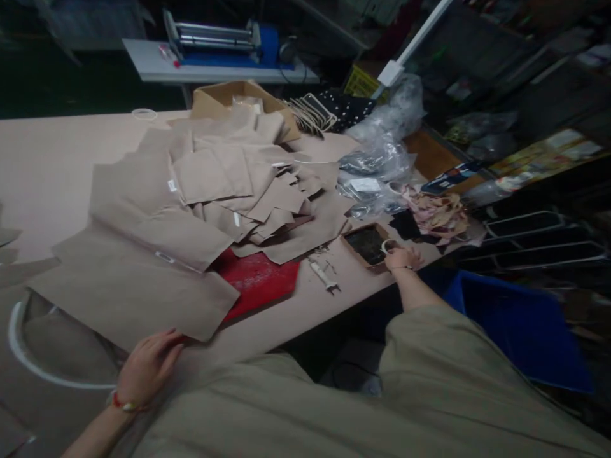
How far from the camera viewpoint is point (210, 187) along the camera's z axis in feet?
1.823

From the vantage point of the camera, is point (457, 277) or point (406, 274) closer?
point (406, 274)

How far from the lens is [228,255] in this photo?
549 mm

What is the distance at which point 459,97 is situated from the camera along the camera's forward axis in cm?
203.1

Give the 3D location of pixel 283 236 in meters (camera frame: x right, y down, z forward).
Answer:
(-0.070, 0.032, 0.611)

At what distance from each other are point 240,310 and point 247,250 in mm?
205

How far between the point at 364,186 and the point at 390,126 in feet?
1.414

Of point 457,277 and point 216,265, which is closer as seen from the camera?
point 216,265

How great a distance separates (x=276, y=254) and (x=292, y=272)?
8.4cm

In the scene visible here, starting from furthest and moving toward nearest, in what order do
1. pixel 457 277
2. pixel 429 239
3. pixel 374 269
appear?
1. pixel 457 277
2. pixel 429 239
3. pixel 374 269

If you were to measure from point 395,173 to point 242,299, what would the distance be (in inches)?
31.80

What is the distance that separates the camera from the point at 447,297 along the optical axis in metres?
0.991

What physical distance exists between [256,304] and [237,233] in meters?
0.256

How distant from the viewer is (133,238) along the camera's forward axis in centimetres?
46.1

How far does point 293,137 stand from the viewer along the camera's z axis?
789 millimetres

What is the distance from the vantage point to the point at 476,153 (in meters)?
1.543

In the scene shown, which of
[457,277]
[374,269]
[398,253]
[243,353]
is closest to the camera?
[243,353]

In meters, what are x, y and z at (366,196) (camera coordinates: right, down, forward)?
(0.226, -0.165, 0.808)

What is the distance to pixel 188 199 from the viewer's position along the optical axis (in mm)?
528

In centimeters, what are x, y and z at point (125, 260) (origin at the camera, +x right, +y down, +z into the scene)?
(-44.7, 10.6, 44.8)

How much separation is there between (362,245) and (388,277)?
6.07 inches

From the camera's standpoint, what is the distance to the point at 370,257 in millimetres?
690

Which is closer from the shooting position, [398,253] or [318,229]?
[398,253]
